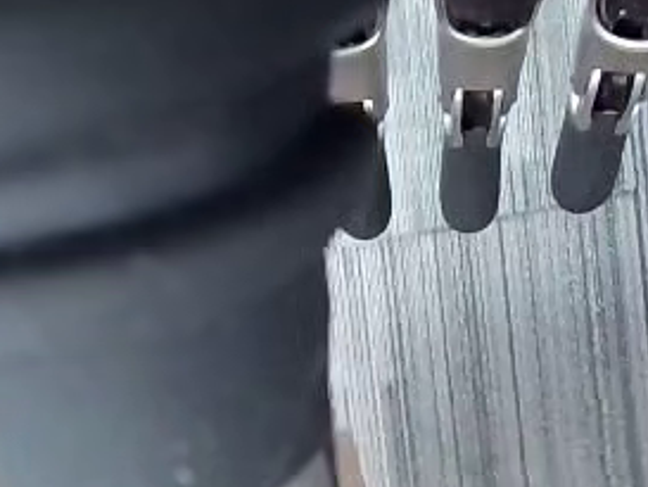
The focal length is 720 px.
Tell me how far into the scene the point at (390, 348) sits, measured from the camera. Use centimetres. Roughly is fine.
65 centimetres
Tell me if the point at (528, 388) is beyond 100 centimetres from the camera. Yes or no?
No
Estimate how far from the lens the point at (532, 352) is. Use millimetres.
585 millimetres
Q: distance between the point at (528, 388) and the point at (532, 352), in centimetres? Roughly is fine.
3 centimetres
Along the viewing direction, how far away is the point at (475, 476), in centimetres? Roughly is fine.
59 centimetres
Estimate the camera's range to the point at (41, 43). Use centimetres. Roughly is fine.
5 centimetres
